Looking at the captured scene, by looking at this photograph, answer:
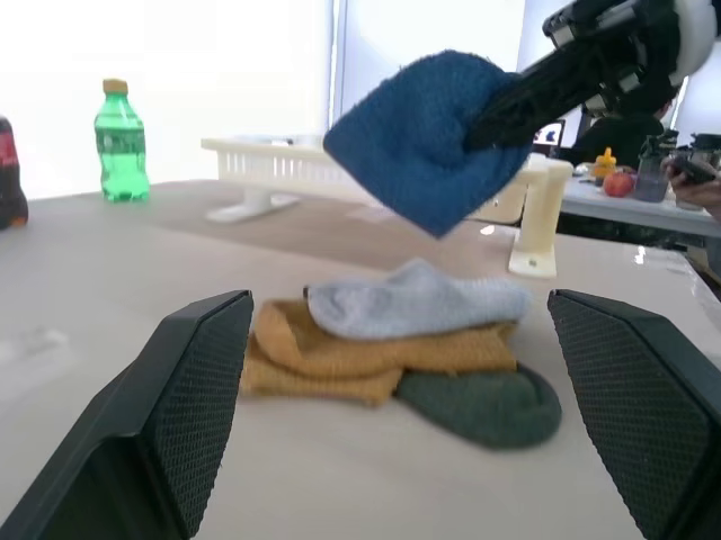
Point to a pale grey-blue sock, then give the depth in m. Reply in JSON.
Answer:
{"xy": [417, 305], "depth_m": 0.281}

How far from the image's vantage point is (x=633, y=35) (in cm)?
21.2

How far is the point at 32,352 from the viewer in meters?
0.266

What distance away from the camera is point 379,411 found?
22.3 centimetres

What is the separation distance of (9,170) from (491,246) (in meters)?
0.554

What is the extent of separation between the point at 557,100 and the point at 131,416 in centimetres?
23.9

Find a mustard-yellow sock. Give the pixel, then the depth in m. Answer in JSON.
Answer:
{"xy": [339, 354], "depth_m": 0.242}

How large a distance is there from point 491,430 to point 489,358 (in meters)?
0.051

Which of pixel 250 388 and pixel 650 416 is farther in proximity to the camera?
pixel 250 388

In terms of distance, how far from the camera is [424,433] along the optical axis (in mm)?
208

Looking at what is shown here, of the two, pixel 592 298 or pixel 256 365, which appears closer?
pixel 592 298

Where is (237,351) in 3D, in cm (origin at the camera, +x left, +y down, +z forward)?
(2.5, 1.7, 9.0)

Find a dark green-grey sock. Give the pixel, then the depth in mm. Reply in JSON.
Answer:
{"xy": [484, 406], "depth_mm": 215}

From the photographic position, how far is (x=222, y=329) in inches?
3.27

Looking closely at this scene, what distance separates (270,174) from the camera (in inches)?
19.21

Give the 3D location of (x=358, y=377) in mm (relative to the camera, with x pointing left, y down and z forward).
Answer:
(1, 57, 235)

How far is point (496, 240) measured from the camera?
561 mm

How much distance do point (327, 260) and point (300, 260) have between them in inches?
1.11

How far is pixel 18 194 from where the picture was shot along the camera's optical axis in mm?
498

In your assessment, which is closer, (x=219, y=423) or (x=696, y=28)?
(x=219, y=423)
